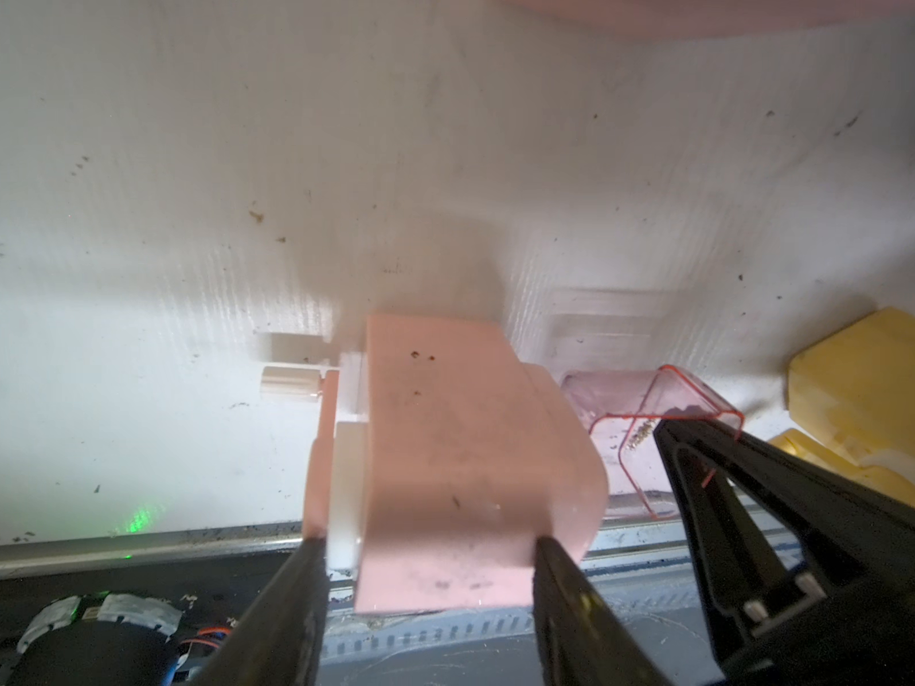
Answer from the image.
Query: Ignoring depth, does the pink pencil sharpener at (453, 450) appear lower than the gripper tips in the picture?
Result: no
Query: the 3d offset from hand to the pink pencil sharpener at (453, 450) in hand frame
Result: right 0.2 in / up 1.0 in / forward 0.3 in
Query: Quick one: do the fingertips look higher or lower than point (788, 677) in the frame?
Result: higher
